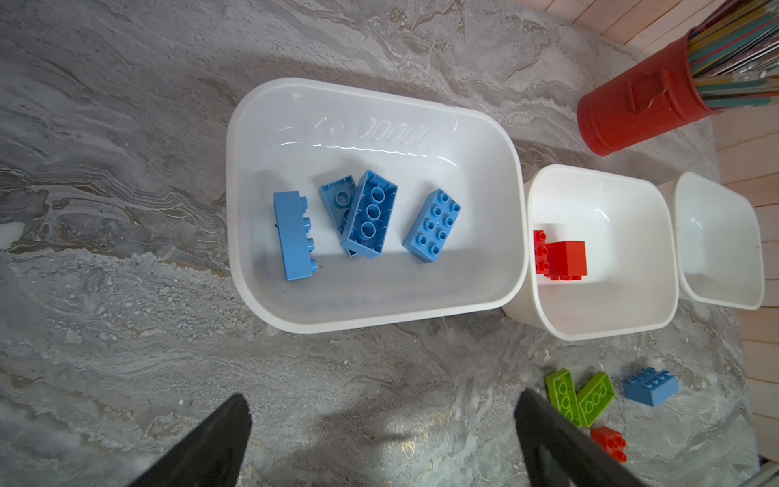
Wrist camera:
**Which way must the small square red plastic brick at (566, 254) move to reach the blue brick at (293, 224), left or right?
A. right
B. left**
B.

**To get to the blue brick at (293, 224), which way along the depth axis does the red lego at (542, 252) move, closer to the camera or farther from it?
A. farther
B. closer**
B.

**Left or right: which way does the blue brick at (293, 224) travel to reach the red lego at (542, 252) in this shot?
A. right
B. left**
A.

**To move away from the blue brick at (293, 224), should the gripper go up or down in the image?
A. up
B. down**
B.

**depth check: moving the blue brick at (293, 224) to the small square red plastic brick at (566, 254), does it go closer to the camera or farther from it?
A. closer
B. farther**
B.

